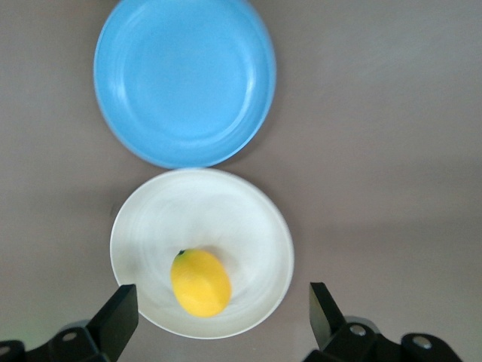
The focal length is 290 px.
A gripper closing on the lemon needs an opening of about 0.067 m.
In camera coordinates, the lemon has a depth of 0.328 m.
